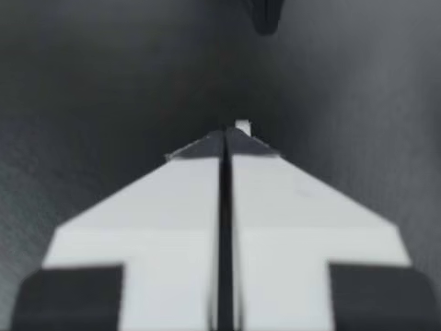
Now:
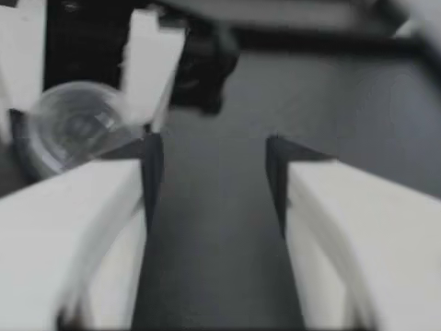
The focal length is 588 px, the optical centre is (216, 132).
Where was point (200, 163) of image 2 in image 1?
[366, 6]
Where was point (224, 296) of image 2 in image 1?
[393, 141]
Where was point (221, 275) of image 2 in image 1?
[390, 120]
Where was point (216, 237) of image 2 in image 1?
[385, 82]
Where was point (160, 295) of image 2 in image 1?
[327, 138]
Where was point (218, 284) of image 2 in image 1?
[387, 129]
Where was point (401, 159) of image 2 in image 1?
out of view
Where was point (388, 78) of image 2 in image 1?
out of view
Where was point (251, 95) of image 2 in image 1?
out of view
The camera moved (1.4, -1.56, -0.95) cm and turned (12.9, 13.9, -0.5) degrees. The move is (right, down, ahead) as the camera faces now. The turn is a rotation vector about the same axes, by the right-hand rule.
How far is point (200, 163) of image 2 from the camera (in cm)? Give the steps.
Same point in image 1: (366, 6)
Lens distortion: small
Without the rotation = (366, 6) rotated by (-12.9, -13.9, 0.5) degrees = (219, 143)
Parallax in y = 143 - 163 = -20 px
Pixels from centre = 143 - 132 = 11 px
Depth = (focal length × move down - pixels from centre × move ahead) / parallax = (588 × (-1.56) - 11 × (-0.95)) / (-20) = (-917.28 - (-10.45)) / (-20) = -906.83 / (-20) = 45.3 cm
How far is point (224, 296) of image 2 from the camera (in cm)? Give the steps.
Same point in image 1: (393, 141)
Lens distortion: small
Without the rotation = (393, 141) rotated by (-12.9, -13.9, 0.5) degrees = (247, 274)
Parallax in x = 247 - 224 = 23 px
Pixels from centre = 247 - 216 = 31 px
Depth = (focal length × move right - pixels from centre × move ahead) / parallax = (588 × 1.4 - 31 × (-0.95)) / 23 = (823.2 - (-29.45)) / 23 = 852.65 / 23 = 37.1 cm
